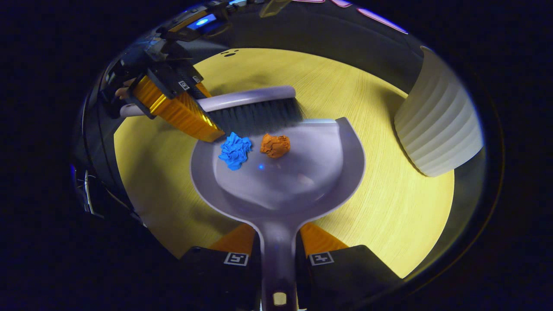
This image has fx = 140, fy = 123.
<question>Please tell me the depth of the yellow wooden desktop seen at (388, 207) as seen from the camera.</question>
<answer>157 mm</answer>
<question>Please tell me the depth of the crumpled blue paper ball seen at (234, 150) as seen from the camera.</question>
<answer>183 mm</answer>
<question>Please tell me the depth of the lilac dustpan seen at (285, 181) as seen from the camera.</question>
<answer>175 mm</answer>
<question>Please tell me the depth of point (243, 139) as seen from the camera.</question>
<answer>187 mm</answer>
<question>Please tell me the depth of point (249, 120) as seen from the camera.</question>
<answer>182 mm</answer>
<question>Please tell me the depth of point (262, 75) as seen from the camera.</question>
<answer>306 mm</answer>
